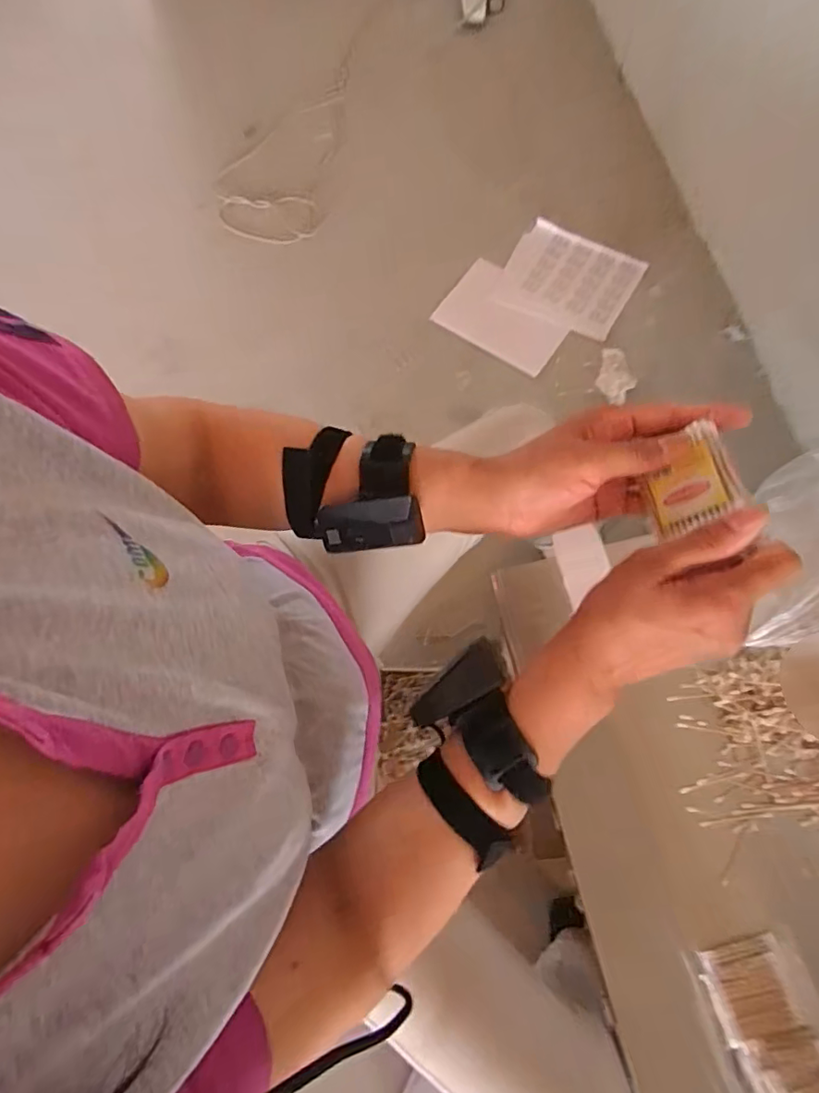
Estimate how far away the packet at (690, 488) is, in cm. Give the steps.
Opposite edges: (692, 422), (732, 513)
Physical span ≈ 6.3 cm
Span in pixels = √((732 − 692)² + (513 − 422)²) = 99 px
Focal length ≈ 540 px
Depth = focal length × physical span ÷ span in pixels = 540 × 6.3 ÷ 99 = 34.4 cm
